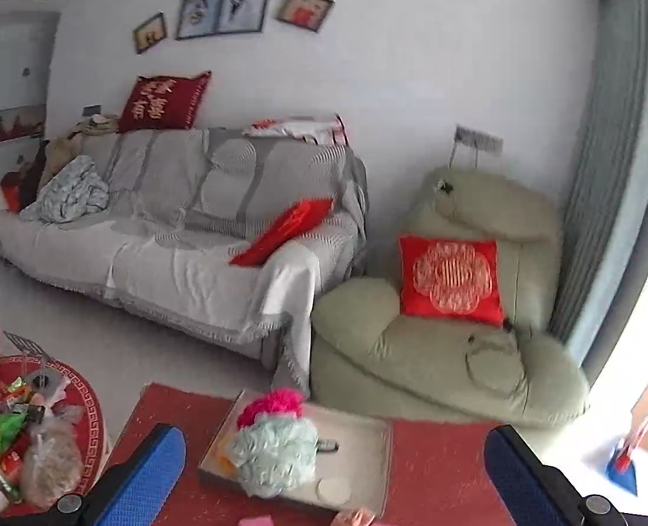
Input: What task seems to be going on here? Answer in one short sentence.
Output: The gripper seems to be handling or tidying items on the table in a living room, though it isn't clearly holding anything yet.
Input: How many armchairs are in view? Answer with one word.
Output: One
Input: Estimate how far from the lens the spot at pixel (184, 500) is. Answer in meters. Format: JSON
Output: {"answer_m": 0.43}
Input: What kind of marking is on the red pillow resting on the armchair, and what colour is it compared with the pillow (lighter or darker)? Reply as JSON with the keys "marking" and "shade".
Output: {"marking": "round ornamental design", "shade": "lighter"}
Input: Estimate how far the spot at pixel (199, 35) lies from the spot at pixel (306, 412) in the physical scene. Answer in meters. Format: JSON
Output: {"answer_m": 2.20}
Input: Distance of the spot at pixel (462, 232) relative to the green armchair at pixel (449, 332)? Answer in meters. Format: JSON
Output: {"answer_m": 0.51}
